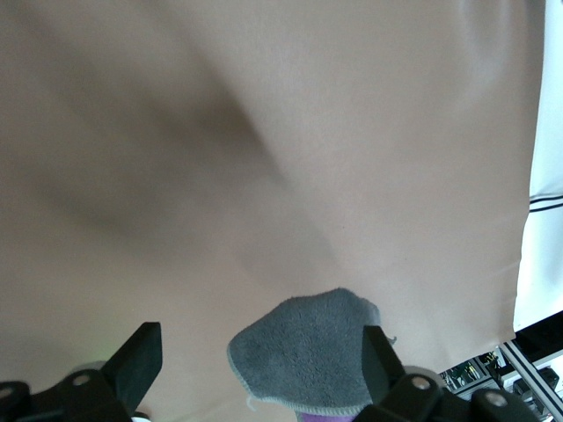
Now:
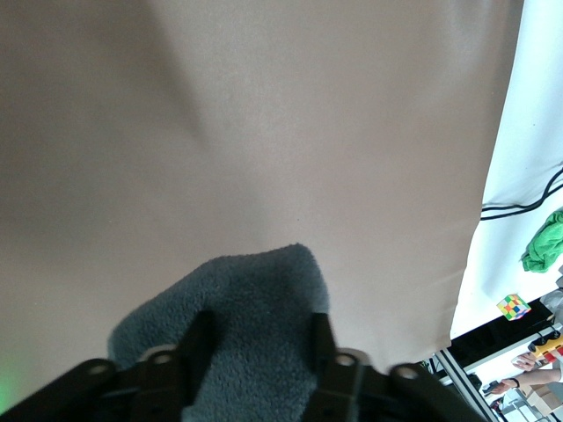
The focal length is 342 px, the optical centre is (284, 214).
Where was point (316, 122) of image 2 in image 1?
[351, 144]
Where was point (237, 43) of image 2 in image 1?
[278, 92]
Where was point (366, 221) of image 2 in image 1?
[408, 224]
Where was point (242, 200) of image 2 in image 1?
[292, 216]
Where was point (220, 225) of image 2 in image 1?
[275, 237]
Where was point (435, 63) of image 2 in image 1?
[458, 78]
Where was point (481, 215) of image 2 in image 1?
[530, 207]
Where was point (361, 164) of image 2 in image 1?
[398, 174]
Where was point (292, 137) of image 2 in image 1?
[331, 159]
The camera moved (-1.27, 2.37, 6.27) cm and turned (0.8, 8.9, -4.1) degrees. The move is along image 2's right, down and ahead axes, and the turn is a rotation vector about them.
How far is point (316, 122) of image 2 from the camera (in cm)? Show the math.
Same point in image 1: (351, 144)
Lens distortion: small
Corrected for the turn = (351, 144) rotated by (-0.8, -8.9, 4.1) degrees = (302, 153)
Shift in y = 153 - 122 = 31 px
Pixels from centre = 153 - 214 = -61 px
Depth = (focal length * move down - pixels from centre * move ahead) / shift = (342 * 2.37 - (-61) * 6.27) / 31 = (810.54 - (-382.47)) / 31 = 1193.01 / 31 = 38.5 cm
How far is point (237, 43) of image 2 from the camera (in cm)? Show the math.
Same point in image 1: (278, 92)
Lens distortion: small
Corrected for the turn = (278, 92) rotated by (-0.8, -8.9, 4.1) degrees = (233, 94)
Shift in y = 94 - 43 = 51 px
Pixels from centre = 94 - 214 = -120 px
Depth = (focal length * move down - pixels from centre * move ahead) / shift = (342 * 2.37 - (-120) * 6.27) / 51 = (810.54 - (-752.4)) / 51 = 1562.94 / 51 = 30.6 cm
